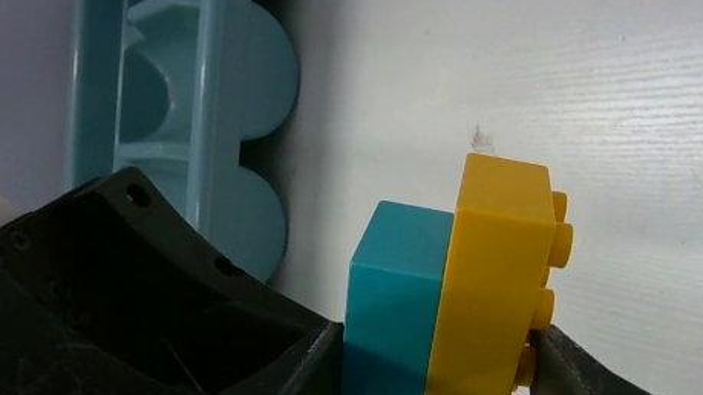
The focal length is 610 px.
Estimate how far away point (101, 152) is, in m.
0.60
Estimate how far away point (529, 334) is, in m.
0.14
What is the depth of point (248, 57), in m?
0.43
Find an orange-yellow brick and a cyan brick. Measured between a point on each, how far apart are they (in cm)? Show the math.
Orange-yellow brick: pixel (487, 302), depth ≈ 12.4 cm
Cyan brick: pixel (394, 332), depth ≈ 13.0 cm
Difference in the image plane ≈ 2.1 cm
Depth difference = 13.0 - 12.4 = 0.6 cm
Straight-line distance = √(difference in the image plane² + depth difference²) = √(2.1² + 0.6²) = 2.2 cm
